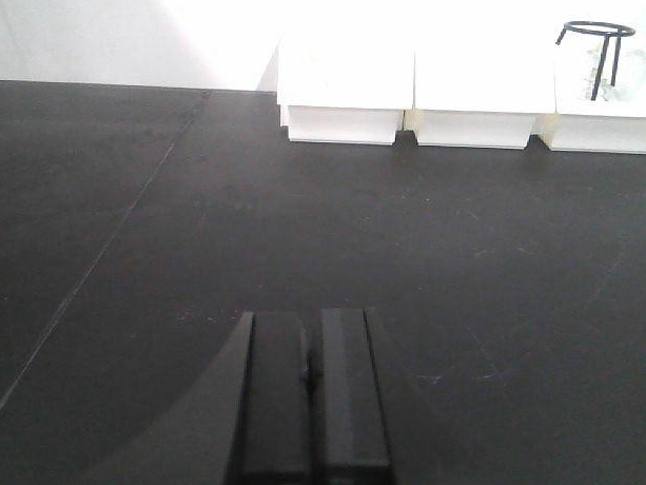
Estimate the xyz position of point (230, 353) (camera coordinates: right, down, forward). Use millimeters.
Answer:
(-17, 21, 97)

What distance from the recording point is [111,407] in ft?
0.952

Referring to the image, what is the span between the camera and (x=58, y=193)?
0.491m

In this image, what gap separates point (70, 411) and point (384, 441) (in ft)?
0.869

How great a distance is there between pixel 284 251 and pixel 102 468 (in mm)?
360

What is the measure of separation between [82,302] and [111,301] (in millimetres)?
19

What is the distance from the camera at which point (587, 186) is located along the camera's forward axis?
0.555 metres

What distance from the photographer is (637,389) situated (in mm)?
327

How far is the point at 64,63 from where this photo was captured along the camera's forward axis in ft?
2.576

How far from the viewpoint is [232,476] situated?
0.067 meters

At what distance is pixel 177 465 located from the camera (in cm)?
6.6

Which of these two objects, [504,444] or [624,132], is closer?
[504,444]

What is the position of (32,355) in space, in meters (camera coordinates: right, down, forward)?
(-0.178, 0.069, 0.319)

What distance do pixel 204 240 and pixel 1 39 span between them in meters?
0.593

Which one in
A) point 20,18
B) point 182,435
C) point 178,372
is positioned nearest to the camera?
point 182,435

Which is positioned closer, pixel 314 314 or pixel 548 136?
pixel 314 314

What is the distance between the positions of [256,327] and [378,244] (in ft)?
1.122

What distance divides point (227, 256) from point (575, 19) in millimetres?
638

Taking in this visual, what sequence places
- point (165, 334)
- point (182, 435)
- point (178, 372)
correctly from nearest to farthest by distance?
1. point (182, 435)
2. point (178, 372)
3. point (165, 334)

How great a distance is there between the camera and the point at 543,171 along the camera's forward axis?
58.1cm

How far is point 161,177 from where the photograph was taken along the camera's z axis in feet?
1.737

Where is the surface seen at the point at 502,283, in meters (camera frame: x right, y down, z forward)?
(0.137, 0.031, 0.405)
